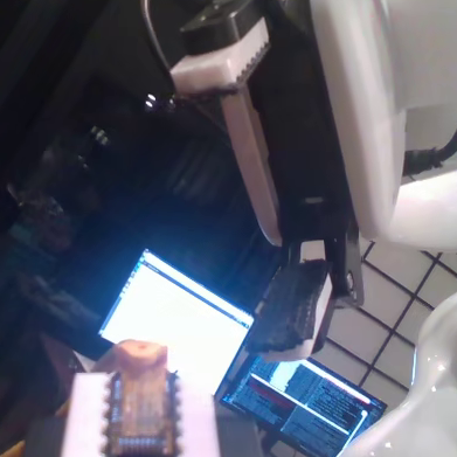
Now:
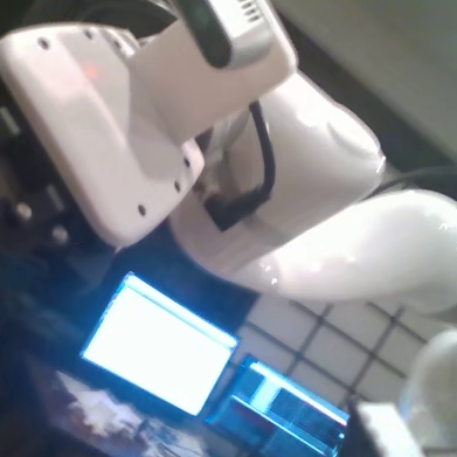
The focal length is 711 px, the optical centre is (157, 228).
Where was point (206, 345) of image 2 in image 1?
[224, 323]
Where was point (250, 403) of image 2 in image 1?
[269, 381]
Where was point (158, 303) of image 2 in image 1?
[174, 281]
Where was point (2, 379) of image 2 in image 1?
[19, 360]
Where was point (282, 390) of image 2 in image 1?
[301, 367]
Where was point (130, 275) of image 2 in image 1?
[146, 253]
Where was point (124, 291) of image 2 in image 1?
[141, 269]
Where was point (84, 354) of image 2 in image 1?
[102, 333]
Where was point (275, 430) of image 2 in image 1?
[293, 408]
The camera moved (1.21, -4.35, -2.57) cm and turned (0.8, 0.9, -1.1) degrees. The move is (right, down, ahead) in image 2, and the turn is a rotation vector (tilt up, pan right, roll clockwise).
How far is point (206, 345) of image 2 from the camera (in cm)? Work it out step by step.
In image 1: (224, 323)
Lens distortion: small
Without the rotation = (224, 323) rotated by (-0.8, -0.9, 1.1) degrees = (211, 334)
Disparity in y = 334 - 345 = -11 px
Pixels from centre = 334 - 228 = 106 px
Depth = (focal length * move down - pixels from centre * move ahead) / disparity = (711 * (-4.35) - 106 * (-2.57)) / (-11) = (-3092.85 - (-272.42)) / (-11) = -2820.43 / (-11) = 256.4 cm
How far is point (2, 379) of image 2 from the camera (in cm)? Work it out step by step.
In image 1: (19, 360)
Lens distortion: small
Without the rotation = (19, 360) rotated by (-0.8, -0.9, 1.1) degrees = (4, 368)
Disparity in y = 368 - 379 = -11 px
Pixels from centre = 368 - 228 = 140 px
Depth = (focal length * move down - pixels from centre * move ahead) / disparity = (711 * (-4.35) - 140 * (-2.57)) / (-11) = (-3092.85 - (-359.8)) / (-11) = -2733.05 / (-11) = 248.5 cm
